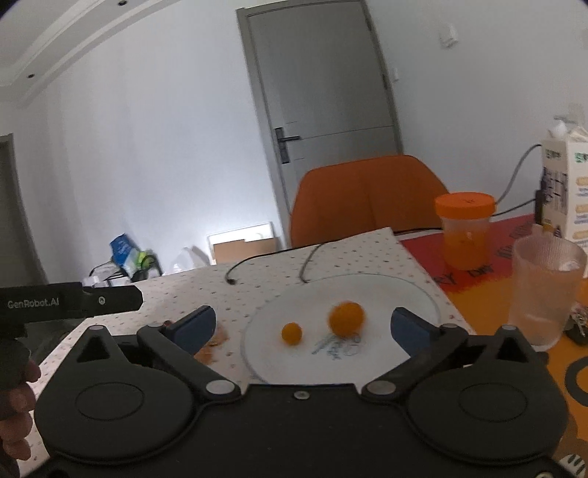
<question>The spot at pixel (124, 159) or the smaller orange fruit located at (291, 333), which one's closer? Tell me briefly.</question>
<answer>The smaller orange fruit located at (291, 333) is closer.</answer>
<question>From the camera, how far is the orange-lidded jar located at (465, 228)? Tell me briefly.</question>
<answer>Estimated at 13.8 inches.</answer>
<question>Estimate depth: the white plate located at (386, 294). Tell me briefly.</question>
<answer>Estimated at 12.8 inches.</answer>
